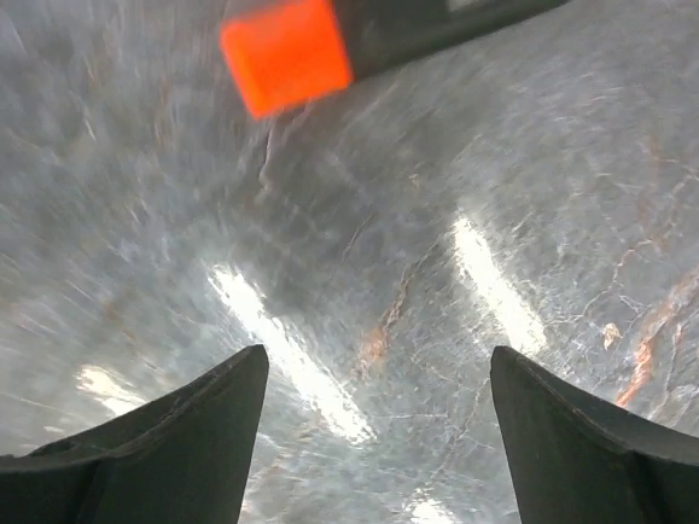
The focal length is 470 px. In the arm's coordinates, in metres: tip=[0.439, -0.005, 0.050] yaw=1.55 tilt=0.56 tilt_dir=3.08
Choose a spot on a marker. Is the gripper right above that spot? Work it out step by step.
Marker: pixel (293, 51)
Going straight down, the gripper lands at: (376, 318)
Offset right in the picture ≈ -0.023 m
Offset up in the picture ≈ 0.090 m
Picture right, in the arm's axes = (cos(yaw), sin(yaw)) = (cos(1.55), sin(1.55)) = (0.021, 1.000)
Picture up, in the arm's axes = (-sin(yaw), cos(yaw)) = (-1.000, 0.021)
Move = offset right * picture right + offset up * picture up = -0.023 * (0.021, 1.000) + 0.090 * (-1.000, 0.021) = (-0.090, -0.021) m
Goal = tip + move = (0.439, -0.005) + (-0.090, -0.021) = (0.349, -0.026) m
Length of the move = sqrt((-0.090)^2 + (-0.021)^2) = 0.092 m
Lined up (within 0.02 m)? 0.092 >= 0.02, so no
